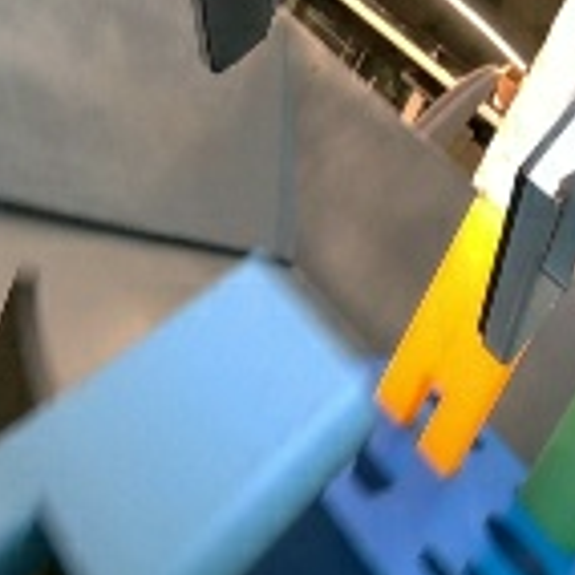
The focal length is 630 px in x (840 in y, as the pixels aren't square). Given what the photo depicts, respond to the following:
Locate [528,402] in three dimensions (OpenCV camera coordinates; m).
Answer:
(0.201, 0.072, 0.513)

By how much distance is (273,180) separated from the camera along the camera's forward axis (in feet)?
1.997

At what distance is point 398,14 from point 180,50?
2811 millimetres

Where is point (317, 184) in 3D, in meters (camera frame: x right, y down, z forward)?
(0.031, -0.077, 0.630)

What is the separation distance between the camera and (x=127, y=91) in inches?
18.14

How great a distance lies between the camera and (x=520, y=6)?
110.33 inches

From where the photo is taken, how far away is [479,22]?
289.2 cm

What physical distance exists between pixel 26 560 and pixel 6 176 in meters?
0.270

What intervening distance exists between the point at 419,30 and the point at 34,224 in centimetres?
292.4

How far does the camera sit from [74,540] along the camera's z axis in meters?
0.136

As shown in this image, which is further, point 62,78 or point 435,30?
point 435,30

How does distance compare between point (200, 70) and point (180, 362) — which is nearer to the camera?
point (180, 362)

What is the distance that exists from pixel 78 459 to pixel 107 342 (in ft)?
0.655

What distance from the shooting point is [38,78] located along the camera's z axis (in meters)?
0.399

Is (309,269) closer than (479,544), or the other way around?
(479,544)

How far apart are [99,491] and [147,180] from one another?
13.50 inches

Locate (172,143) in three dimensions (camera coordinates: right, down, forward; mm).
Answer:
(-88, -83, 494)

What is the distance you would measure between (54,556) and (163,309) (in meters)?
0.261

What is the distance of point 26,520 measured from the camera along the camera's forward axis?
138 millimetres

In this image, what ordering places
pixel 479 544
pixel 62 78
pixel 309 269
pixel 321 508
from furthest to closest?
pixel 309 269 > pixel 62 78 > pixel 479 544 > pixel 321 508

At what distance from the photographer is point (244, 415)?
6.13 inches

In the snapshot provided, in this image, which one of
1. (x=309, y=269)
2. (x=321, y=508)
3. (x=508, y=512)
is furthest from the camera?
(x=309, y=269)

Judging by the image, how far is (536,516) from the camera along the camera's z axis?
0.361m
